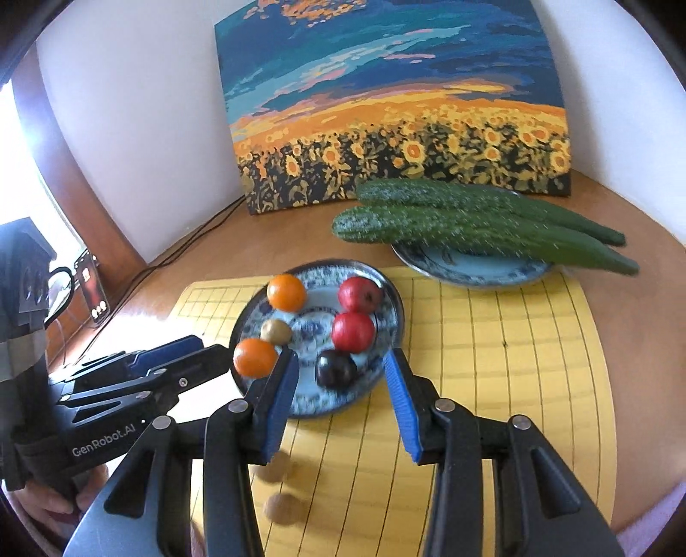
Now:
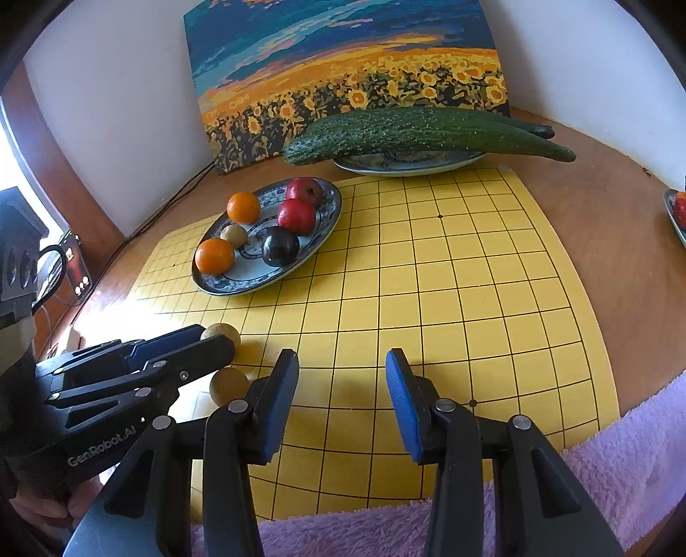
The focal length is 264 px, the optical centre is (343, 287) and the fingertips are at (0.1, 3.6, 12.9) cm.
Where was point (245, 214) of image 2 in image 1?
[290, 304]
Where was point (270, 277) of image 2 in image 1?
[322, 403]
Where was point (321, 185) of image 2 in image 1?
[380, 286]
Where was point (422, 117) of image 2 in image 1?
[500, 214]
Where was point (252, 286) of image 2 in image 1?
[301, 408]
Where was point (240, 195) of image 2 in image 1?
[284, 278]
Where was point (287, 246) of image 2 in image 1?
[345, 374]
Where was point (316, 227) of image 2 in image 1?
[373, 341]
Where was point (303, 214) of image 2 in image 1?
[362, 332]
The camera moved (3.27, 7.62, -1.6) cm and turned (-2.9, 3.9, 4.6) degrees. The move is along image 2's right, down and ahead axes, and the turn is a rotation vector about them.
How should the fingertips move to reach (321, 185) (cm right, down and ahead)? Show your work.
In image 1: (380, 286)
Lens distortion: small
Without the rotation = (380, 286) rotated by (2.9, -3.9, -4.6) degrees = (361, 270)
Parallax in y = 270 - 185 = 85 px
Pixels from centre = 270 - 287 = -17 px
Depth = (focal length · move down - pixels from centre · move ahead) / parallax = (264 · 7.62 - (-17) · (-1.6)) / 85 = (2011.68 - 27.2) / 85 = 1984.48 / 85 = 23.3 cm
Right of the camera ≈ -2.0 cm
Down from the camera ≈ -9.5 cm
From the fingertips = (right, down, depth) - fingertips = (-2.0, -9.5, 23.3) - (0.1, 3.6, 12.9) = (-2.1, -13.1, 10.4) cm
Between the fingers? no
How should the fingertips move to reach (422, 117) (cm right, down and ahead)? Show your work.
In image 1: (500, 214)
Lens distortion: too large to triangulate
Depth ≈ 18.5 cm
Right of the camera ≈ 6.8 cm
Down from the camera ≈ -14.6 cm
From the fingertips = (right, down, depth) - fingertips = (6.8, -14.6, 18.5) - (0.1, 3.6, 12.9) = (6.7, -18.2, 5.6) cm
Between the fingers? no
